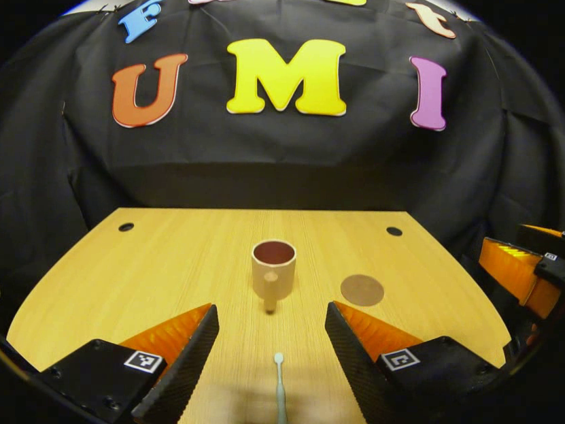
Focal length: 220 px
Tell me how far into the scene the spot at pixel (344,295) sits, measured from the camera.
Maybe 14.6 inches.

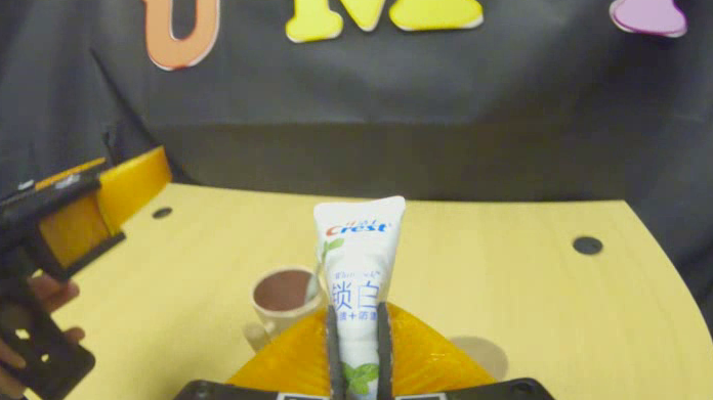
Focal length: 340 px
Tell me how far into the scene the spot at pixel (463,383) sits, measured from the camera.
Maybe 3.3 inches.

